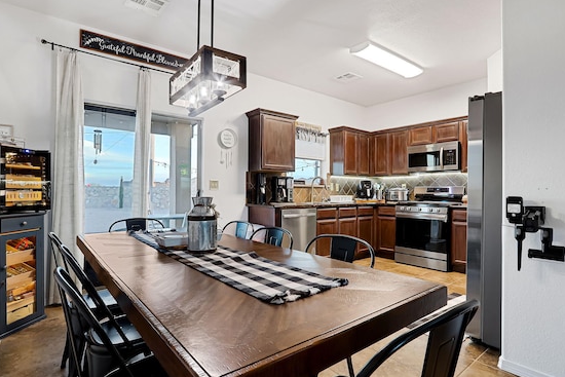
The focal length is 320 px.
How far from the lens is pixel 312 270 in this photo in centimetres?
143

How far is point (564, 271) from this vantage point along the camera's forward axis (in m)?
1.82

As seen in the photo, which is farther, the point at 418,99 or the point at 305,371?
the point at 418,99

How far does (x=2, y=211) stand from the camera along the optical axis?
240 centimetres

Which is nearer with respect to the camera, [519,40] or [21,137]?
[519,40]

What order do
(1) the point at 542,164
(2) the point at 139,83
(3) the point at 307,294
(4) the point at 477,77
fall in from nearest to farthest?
(3) the point at 307,294 → (1) the point at 542,164 → (2) the point at 139,83 → (4) the point at 477,77

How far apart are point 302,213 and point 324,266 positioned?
2.89 meters

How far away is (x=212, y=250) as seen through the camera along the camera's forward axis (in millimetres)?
1809

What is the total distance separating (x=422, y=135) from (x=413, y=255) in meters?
1.98

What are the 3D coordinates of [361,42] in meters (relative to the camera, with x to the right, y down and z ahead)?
(0.90, -1.68, 3.72)

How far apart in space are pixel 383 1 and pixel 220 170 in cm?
266

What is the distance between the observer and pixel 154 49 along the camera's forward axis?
3.74m

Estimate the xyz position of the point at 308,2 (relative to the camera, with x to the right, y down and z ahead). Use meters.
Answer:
(0.24, -1.71, 2.96)

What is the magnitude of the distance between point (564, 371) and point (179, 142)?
4.12m

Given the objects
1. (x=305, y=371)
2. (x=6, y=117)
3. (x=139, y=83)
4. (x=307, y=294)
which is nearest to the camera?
(x=305, y=371)

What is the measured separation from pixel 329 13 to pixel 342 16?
0.50 feet

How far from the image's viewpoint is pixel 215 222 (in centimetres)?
181

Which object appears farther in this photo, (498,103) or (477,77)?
(477,77)

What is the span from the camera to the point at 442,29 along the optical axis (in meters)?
3.44

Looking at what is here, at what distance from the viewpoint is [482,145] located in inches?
95.6

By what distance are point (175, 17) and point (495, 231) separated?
3431mm

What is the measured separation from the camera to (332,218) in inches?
190

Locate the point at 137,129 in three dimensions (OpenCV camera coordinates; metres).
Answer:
(-1.62, -0.65, 3.49)
